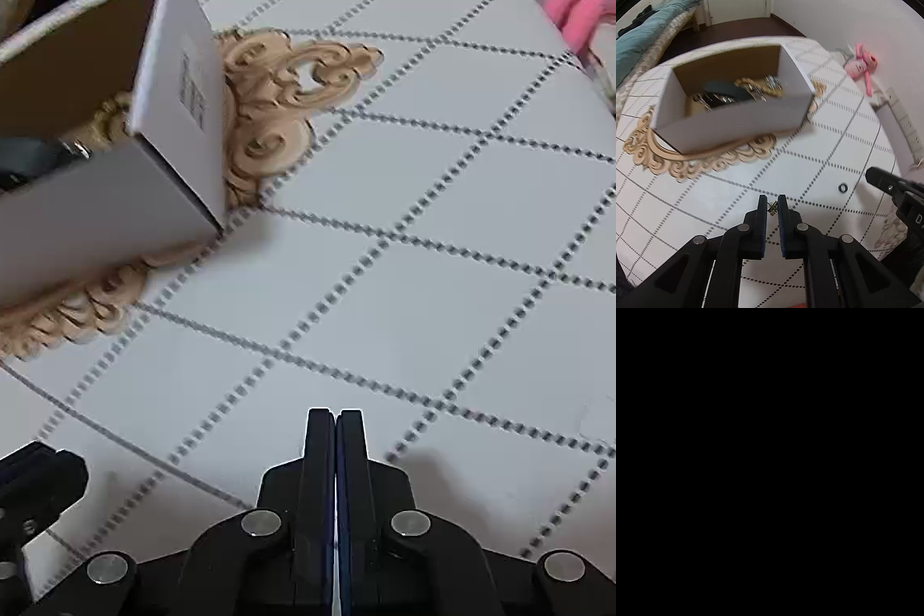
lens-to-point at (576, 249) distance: 0.161 m
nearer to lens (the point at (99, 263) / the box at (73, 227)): The box at (73, 227)
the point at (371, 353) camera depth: 0.172 m
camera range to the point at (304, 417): 0.171 m
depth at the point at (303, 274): 0.190 m
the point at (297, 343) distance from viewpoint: 0.181 m
